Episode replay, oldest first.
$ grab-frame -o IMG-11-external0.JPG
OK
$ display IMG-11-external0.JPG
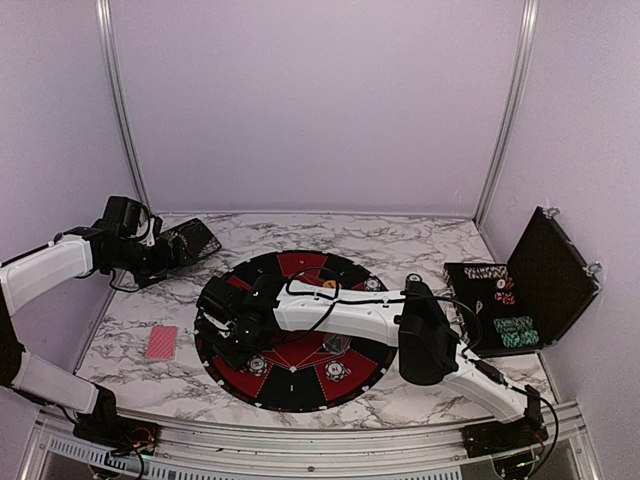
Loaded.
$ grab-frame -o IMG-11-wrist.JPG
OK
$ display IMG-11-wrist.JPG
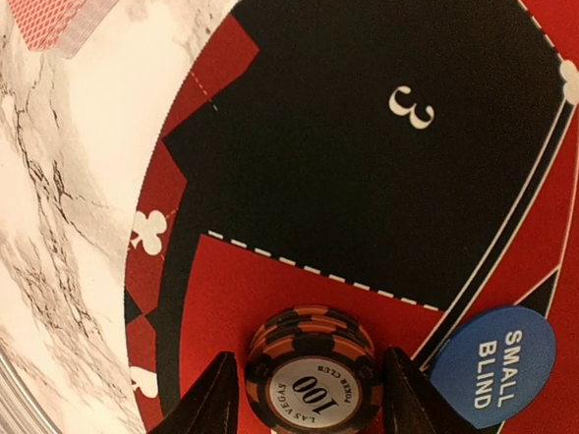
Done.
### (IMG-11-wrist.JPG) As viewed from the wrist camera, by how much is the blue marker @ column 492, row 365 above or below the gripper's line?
down 0.002 meters

